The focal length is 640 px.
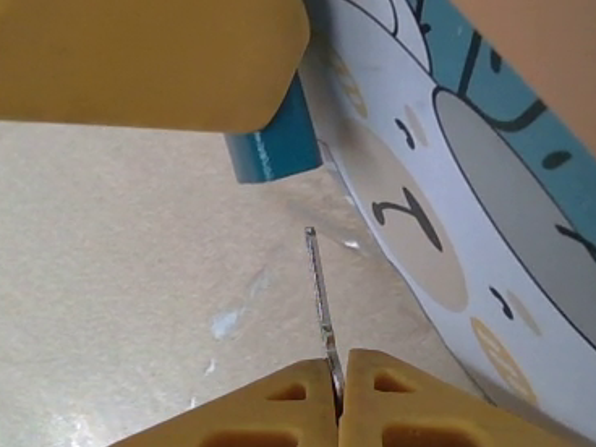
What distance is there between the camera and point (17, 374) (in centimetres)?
16.6

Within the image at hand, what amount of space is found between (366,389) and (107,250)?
10.3 cm

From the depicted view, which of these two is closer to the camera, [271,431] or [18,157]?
[271,431]

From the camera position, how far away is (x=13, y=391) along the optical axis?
165 millimetres

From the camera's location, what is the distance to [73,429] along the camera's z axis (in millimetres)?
158

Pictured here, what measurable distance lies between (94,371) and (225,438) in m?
0.094

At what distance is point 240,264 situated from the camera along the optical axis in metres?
0.155

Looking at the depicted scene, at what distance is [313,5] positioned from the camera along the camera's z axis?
8.0 cm

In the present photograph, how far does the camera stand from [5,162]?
0.184 meters

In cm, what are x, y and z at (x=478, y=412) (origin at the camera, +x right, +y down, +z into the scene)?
(2.1, 2.2, 7.6)

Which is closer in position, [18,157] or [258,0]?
[258,0]

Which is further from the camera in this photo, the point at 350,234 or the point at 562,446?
the point at 350,234

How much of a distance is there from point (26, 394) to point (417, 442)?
0.394 ft

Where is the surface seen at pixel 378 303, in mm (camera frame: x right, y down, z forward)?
(18, 17, 142)

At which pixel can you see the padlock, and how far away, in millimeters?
(272, 143), 74 millimeters

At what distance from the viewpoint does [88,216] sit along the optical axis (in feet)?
0.562

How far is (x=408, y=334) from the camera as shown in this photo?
0.139 meters

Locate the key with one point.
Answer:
(323, 300)

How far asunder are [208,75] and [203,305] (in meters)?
0.099
